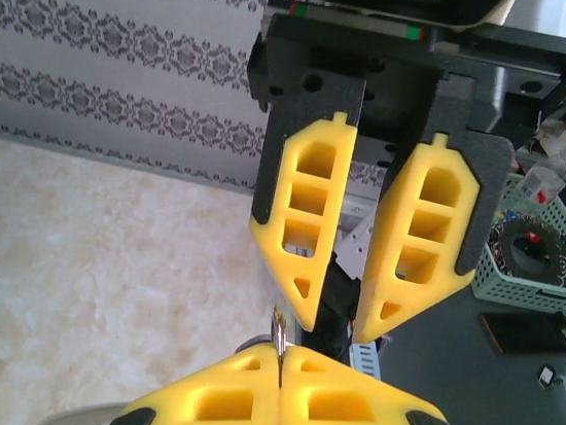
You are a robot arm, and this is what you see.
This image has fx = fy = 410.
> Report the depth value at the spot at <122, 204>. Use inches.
Around 26.9 in.
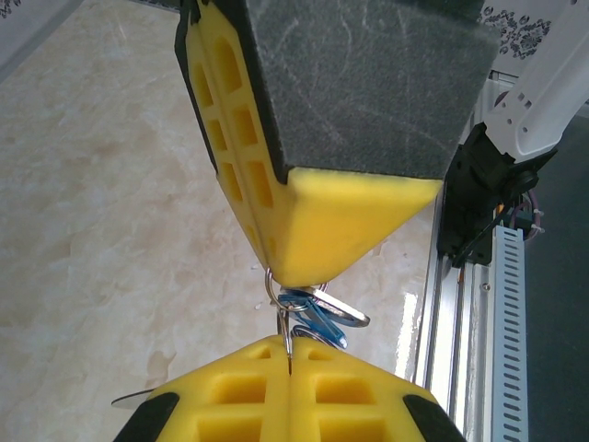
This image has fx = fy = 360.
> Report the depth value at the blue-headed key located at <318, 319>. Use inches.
Around 4.2 in.
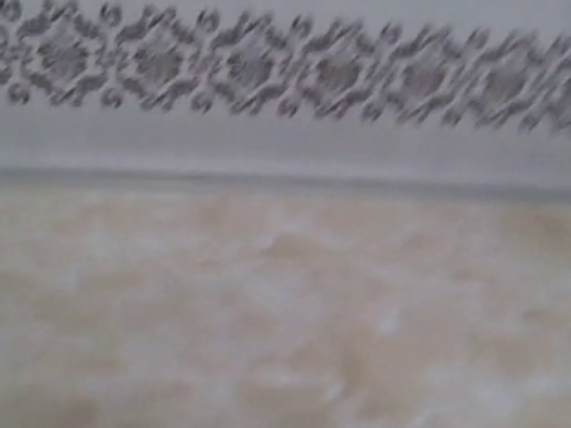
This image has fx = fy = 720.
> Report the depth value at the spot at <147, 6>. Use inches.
Around 17.9 in.
